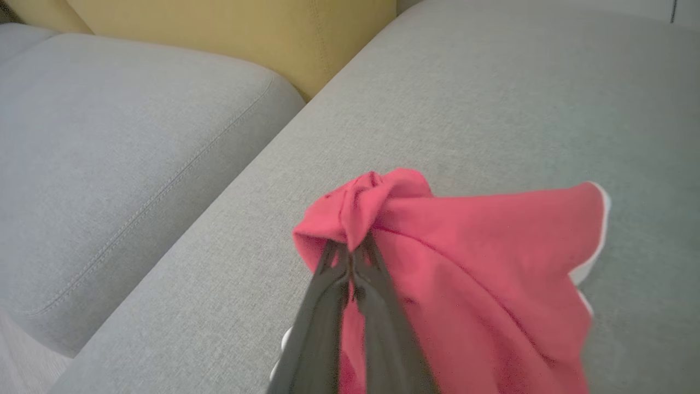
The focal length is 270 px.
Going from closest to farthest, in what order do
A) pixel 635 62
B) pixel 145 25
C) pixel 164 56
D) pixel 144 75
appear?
pixel 635 62
pixel 144 75
pixel 164 56
pixel 145 25

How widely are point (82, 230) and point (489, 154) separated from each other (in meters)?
0.500

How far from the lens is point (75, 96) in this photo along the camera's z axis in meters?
0.523

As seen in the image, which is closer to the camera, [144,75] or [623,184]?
[623,184]

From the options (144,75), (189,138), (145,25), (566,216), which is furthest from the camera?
(145,25)

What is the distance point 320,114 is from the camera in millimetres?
341

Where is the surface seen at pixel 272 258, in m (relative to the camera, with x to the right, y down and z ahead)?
(-0.068, 0.043, 0.234)

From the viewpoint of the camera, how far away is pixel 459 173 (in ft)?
0.796

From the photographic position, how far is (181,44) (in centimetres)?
66.8

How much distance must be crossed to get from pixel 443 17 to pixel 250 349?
53.6 centimetres

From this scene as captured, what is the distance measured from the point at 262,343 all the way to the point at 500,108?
1.044 ft

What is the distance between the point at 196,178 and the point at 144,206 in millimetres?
78

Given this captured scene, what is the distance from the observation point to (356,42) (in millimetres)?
527

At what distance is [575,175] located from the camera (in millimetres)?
227

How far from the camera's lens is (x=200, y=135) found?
41.6 centimetres

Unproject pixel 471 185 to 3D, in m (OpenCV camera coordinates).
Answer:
(0.107, -0.021, 0.235)

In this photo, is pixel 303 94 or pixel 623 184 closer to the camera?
pixel 623 184

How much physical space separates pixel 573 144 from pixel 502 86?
0.343ft

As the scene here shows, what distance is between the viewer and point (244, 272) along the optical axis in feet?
0.762

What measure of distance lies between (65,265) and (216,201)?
22.9cm

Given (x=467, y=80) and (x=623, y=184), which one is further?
(x=467, y=80)

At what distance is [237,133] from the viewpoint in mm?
441

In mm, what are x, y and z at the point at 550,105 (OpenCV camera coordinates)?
(213, -109, 275)
